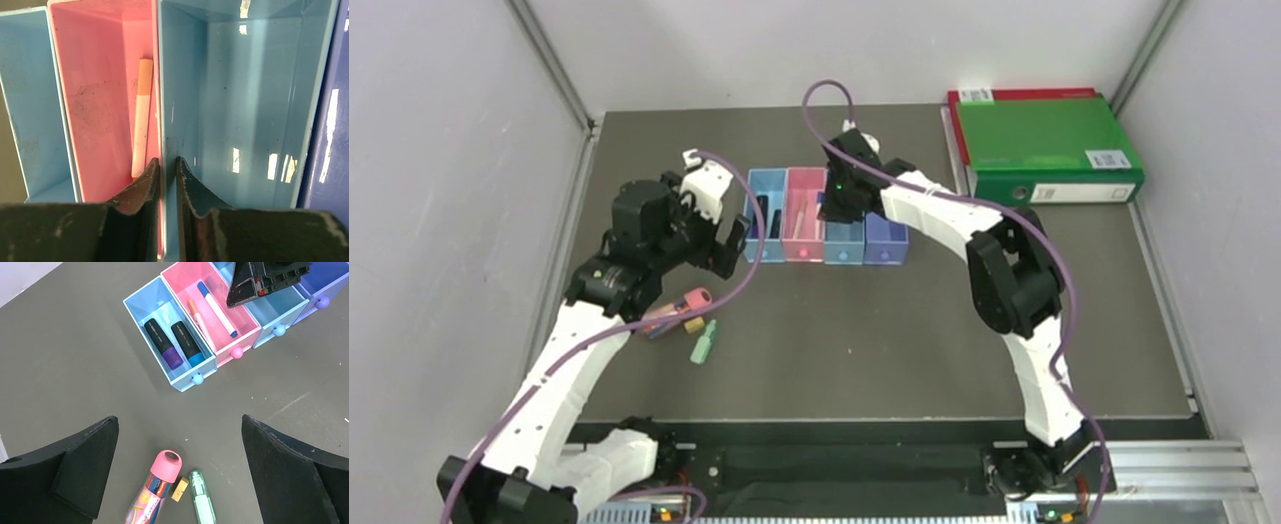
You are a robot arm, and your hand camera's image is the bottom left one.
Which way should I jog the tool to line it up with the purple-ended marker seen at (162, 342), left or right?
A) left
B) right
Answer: A
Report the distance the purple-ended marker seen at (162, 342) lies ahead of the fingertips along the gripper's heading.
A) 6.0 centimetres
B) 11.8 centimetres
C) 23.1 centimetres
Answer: C
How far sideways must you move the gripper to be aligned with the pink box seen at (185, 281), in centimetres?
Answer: 1.0 centimetres right
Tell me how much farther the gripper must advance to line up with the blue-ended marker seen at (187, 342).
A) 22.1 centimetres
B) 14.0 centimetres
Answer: A
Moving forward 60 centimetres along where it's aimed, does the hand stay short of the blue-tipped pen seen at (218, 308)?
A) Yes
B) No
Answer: B
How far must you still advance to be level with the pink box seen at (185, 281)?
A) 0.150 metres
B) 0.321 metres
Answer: B
